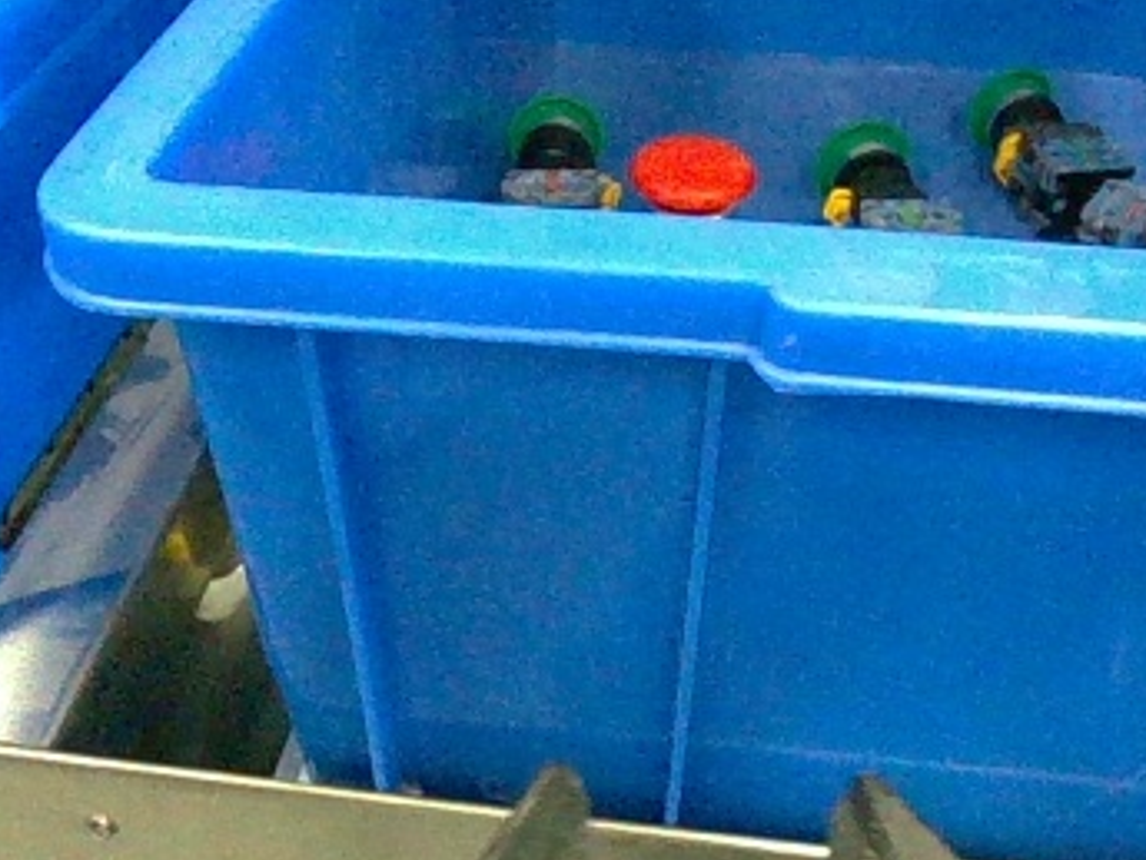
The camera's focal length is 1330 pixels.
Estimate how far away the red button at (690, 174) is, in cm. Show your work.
Actual size ~ 4.7 cm
Endpoints: (632, 174), (755, 174)
Size in pixels = 755 - 632 = 123 px
Distance from the camera = focal length * actual size / size in pixels = 1330 * 4.7 / 123 = 50.8 cm
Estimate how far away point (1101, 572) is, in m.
0.23
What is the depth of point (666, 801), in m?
0.29
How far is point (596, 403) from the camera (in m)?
0.22
